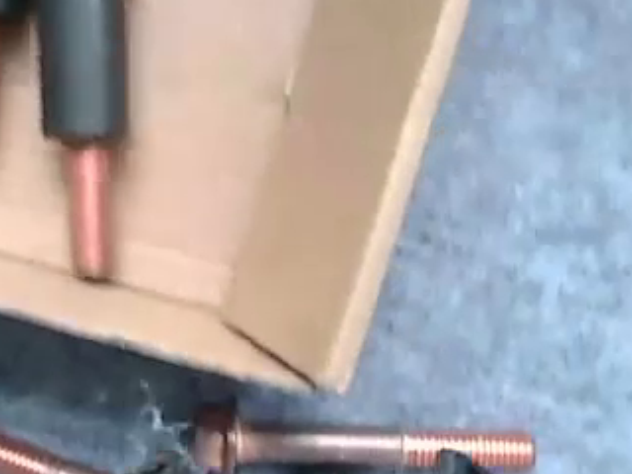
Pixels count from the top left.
need distance the surface at (x=178, y=234) to the surface at (x=565, y=322)
Report lengths in centimetres. Roughly is fine. Spell it out.
Answer: nine centimetres
What's the distance to the surface at (x=490, y=89) from the camera position? Report lengths in centimetres. Roughly is fine. Spell it out.
Answer: nineteen centimetres
Quick check: how far is the surface at (x=34, y=271) from the surface at (x=587, y=111)? Report lengths in centimetres. Roughly is fine. Spell it out.
Answer: twelve centimetres
